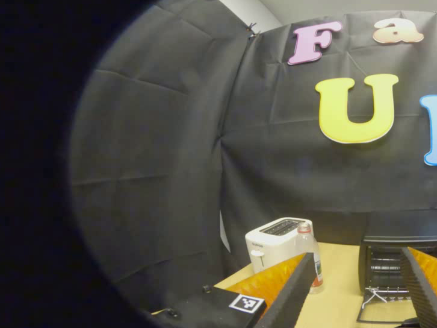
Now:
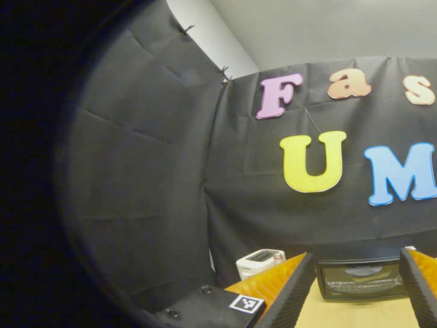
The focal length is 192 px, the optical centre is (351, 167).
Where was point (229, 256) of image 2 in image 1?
[243, 226]
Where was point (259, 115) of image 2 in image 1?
[291, 61]
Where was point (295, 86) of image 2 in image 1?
[333, 32]
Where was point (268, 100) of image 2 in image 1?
[302, 46]
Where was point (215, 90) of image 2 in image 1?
[241, 44]
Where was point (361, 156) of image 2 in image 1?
[416, 104]
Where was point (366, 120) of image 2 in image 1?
[420, 68]
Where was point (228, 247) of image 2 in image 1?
[243, 215]
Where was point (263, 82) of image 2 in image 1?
[297, 31]
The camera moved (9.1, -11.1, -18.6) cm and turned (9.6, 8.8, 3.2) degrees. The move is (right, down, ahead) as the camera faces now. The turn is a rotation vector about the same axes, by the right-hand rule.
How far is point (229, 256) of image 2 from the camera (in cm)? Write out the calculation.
Same point in image 1: (243, 226)
Lens distortion: too large to triangulate
Depth ≈ 84.0 cm
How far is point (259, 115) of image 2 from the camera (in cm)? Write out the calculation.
Same point in image 1: (291, 61)
Lens distortion: too large to triangulate
Depth ≈ 109.3 cm
